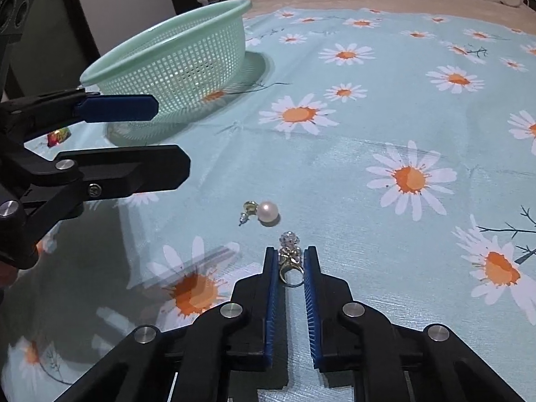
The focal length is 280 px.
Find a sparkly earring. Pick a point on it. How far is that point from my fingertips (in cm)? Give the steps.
Where the fingertips would meet: pixel (288, 263), depth ≈ 12.9 cm
Sparkly earring: pixel (267, 211), depth ≈ 15.0 cm
Ahead = object depth − fingertip depth = 15.0 − 12.9 = 2.1 cm
Right of the fingertips ≈ -1.1 cm
Down from the fingertips ≈ -2.3 cm
Distance = √(ahead² + right² + down²) = √(2.1² + (-1.1)² + (-2.3)²) = 3.3 cm
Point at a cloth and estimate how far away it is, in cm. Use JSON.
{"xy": [434, 149], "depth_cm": 16.2}
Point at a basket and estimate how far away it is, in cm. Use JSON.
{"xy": [183, 59], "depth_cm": 21.2}
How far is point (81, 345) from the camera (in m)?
0.103
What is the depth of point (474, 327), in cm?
8.5
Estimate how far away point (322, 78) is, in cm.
25.6
